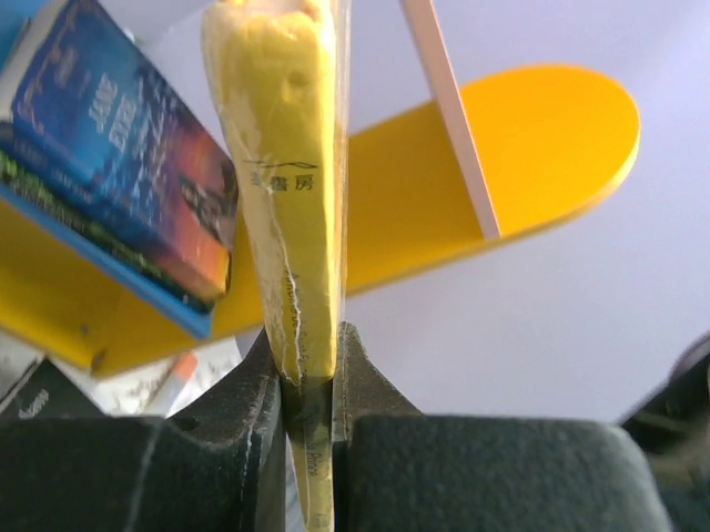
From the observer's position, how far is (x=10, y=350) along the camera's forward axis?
15.51 inches

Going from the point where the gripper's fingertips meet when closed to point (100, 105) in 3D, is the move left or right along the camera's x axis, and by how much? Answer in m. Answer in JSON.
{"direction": "left", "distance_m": 0.162}

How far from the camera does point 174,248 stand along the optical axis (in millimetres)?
355

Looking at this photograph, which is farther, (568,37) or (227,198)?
(568,37)

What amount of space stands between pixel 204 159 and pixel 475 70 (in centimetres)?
42.1

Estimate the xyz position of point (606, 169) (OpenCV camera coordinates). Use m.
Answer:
(0.186, -0.072, 0.362)

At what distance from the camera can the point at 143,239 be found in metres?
0.340

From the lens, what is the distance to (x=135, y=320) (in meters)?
0.484

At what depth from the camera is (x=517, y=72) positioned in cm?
46.5

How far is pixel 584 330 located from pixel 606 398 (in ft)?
0.306

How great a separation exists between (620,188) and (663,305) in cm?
15.9

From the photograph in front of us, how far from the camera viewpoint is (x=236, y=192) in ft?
1.544

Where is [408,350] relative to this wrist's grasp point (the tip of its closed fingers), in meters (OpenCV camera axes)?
(0.090, 0.103, 0.550)

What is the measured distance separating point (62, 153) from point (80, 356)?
0.795ft

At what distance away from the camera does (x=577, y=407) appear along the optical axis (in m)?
0.649

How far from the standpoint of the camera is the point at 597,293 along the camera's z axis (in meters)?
0.639

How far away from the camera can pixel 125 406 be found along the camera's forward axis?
19.34 inches

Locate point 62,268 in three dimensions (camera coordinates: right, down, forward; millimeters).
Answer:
(-289, 3, 460)

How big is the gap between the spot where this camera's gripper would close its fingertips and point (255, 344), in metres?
0.033

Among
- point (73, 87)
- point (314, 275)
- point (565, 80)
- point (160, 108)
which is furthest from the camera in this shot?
point (565, 80)

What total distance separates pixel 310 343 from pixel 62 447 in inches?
2.24

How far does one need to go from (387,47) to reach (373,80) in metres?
0.050

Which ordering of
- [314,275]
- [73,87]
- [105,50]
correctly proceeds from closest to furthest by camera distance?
[314,275]
[73,87]
[105,50]

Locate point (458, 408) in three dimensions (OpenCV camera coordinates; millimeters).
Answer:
(147, 203, 684)

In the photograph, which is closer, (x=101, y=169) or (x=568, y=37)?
(x=101, y=169)

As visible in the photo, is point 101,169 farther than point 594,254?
No

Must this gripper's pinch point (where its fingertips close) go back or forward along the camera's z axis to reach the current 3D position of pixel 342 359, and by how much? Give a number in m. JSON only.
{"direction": "back", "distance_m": 0.040}
